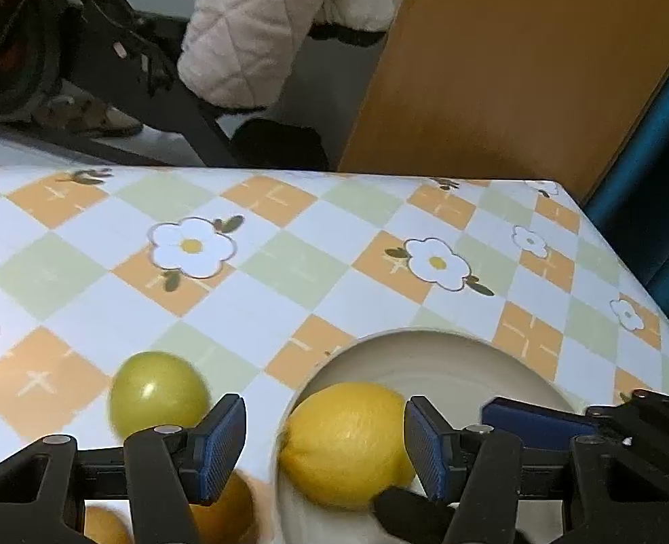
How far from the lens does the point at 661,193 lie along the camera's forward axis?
50.9 cm

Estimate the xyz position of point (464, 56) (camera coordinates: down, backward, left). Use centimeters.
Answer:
(-23.3, -50.3, -14.1)

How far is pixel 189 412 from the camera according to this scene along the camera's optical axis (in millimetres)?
198

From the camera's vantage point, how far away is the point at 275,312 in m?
0.30

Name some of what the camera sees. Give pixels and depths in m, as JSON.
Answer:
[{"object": "green fruit", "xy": [159, 391], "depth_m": 0.195}, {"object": "lemon", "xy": [345, 442], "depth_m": 0.192}, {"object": "tablecloth", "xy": [16, 262], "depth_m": 0.261}]

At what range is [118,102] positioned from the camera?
960mm

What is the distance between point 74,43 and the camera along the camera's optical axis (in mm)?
874

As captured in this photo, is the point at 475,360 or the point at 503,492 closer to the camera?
the point at 503,492

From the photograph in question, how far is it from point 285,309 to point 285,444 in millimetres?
113

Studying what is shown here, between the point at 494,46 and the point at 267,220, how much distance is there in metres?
0.33

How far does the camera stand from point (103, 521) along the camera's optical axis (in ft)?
0.54

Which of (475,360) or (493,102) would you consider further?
(493,102)

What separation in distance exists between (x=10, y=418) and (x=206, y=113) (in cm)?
85.7

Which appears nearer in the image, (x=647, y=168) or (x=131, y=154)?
(x=647, y=168)

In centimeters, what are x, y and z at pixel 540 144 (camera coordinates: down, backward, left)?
(-15.2, -55.5, -24.4)

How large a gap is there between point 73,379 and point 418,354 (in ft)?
0.61

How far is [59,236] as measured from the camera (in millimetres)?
285

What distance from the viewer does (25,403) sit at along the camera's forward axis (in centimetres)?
20.7
